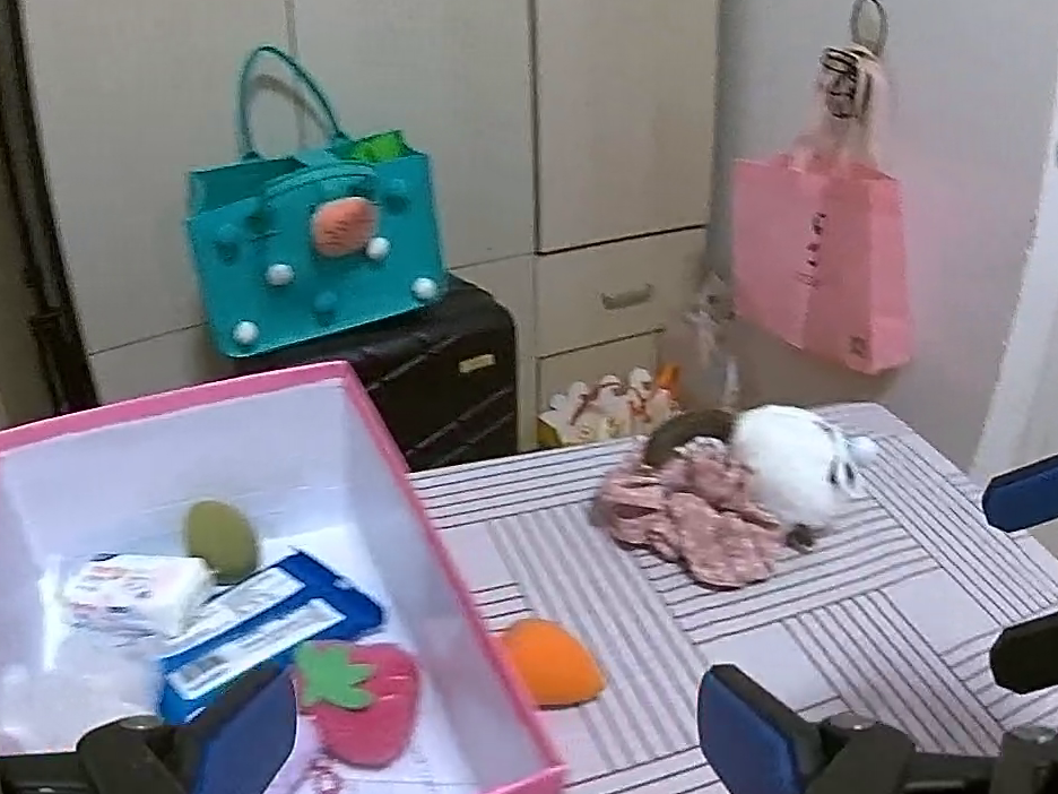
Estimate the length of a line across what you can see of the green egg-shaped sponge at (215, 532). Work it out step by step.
Physical size ≈ 5.1 cm
Edge pixels: (189, 508), (256, 570)
Size in the image = √((256 - 189)² + (570 - 508)²) = 91 px
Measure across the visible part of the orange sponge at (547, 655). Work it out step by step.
Physical size ≈ 4.8 cm
Edge pixels: (526, 618), (577, 706)
Size in the image = √((577 - 526)² + (706 - 618)²) = 102 px
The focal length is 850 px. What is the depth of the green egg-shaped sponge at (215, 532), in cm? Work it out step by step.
Distance = focal length × physical size / size in the image = 850 × 5.1 / 91 = 47.6 cm
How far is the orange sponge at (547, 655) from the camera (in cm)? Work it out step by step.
Distance = focal length × physical size / size in the image = 850 × 4.8 / 102 = 40.0 cm
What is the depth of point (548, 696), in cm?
37.8
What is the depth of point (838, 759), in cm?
9.0
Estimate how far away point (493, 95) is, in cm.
112.4
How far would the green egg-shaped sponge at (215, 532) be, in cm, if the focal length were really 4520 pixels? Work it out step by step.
Distance = focal length × physical size / size in the image = 4520 × 5.1 / 91 = 253.3 cm
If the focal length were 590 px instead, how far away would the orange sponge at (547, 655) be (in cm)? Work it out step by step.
Distance = focal length × physical size / size in the image = 590 × 4.8 / 102 = 27.8 cm
